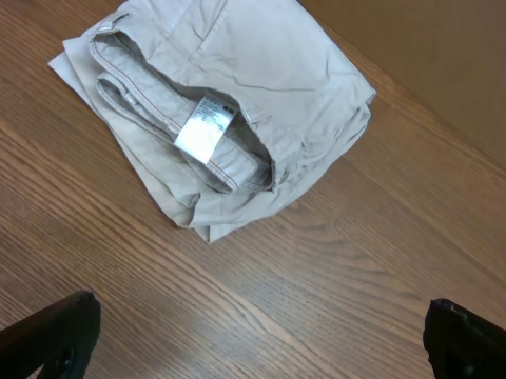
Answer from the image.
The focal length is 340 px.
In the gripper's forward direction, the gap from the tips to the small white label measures 25.3 centimeters.
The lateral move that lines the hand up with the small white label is 6.1 centimeters to the left.
